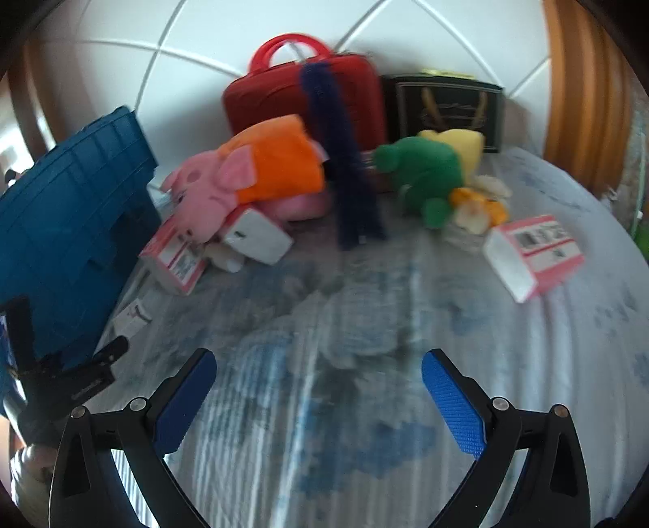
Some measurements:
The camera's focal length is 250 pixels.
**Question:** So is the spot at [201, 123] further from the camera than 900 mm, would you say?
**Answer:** No.

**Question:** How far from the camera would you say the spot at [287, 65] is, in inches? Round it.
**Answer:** 13 in from the camera.

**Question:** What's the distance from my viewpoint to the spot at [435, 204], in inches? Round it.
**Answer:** It's roughly 11 in from the lens.

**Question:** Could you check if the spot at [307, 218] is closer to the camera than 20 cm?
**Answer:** No.

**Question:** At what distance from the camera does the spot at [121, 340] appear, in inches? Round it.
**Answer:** Somewhere near 8 in.

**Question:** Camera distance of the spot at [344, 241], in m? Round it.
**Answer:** Roughly 0.33 m from the viewpoint.

